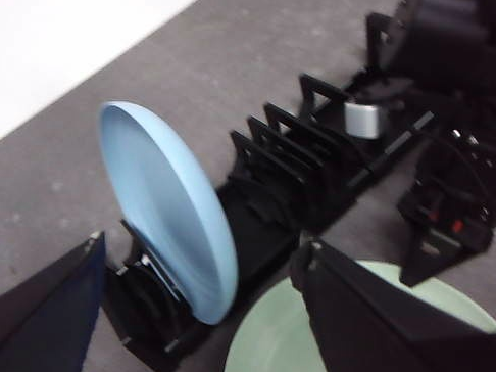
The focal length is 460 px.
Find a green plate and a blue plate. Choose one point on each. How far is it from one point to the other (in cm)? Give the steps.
Green plate: at (274, 360), depth ≈ 38.5 cm
Blue plate: at (167, 198), depth ≈ 42.6 cm
Offset across the image ≈ 15.8 cm
Depth offset = 42.6 − 38.5 = 4.1 cm
Straight-line distance = √(offset across the image² + depth offset²) = √(15.8² + 4.1²) = 16.3 cm
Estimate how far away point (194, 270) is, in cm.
42.0
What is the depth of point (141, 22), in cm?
80.1
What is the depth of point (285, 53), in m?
0.640
